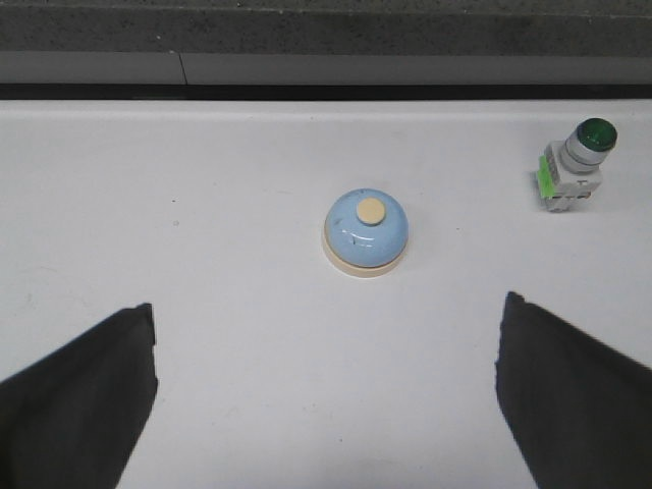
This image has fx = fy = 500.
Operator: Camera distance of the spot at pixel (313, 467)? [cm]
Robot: about 29.9 cm
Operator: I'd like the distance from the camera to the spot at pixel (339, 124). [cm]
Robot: about 42.0 cm
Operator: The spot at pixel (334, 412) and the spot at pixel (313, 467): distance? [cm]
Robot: about 3.3 cm
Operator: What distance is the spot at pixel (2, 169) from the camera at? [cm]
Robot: about 38.2 cm
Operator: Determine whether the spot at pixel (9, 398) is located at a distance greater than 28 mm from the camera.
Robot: yep
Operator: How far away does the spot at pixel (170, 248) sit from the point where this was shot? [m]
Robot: about 0.360 m
